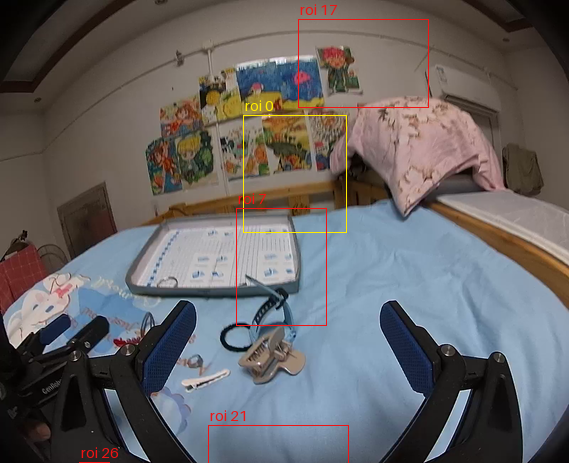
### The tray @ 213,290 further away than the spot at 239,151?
No

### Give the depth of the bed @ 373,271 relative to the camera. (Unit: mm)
It's 332mm away.

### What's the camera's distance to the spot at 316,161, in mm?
Roughly 1256mm from the viewpoint.

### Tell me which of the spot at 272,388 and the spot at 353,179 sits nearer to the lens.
Going with the spot at 272,388.

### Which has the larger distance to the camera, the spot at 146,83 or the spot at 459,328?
The farther one is the spot at 146,83.

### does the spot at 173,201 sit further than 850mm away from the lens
Yes

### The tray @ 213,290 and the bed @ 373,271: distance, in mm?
Close to 268mm.

